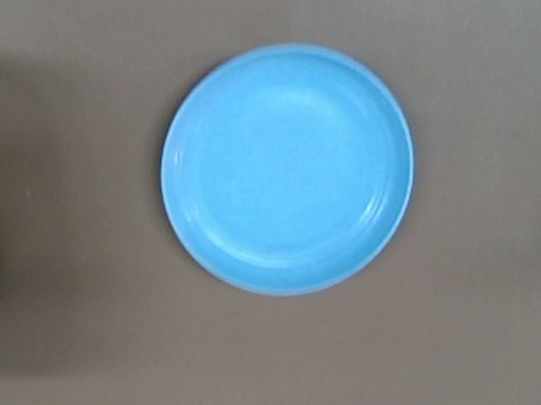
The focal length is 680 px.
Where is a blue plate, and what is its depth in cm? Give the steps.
Location: (288, 146)
Opposite edges: (162, 169), (411, 169)
Apparent size = 411 - 162 = 249 px
Physical size ~ 19.8 cm
Depth = focal length * physical size / apparent size = 680 * 19.8 / 249 = 54.1 cm
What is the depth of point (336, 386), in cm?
62.0
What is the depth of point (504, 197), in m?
0.567
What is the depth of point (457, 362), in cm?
61.3
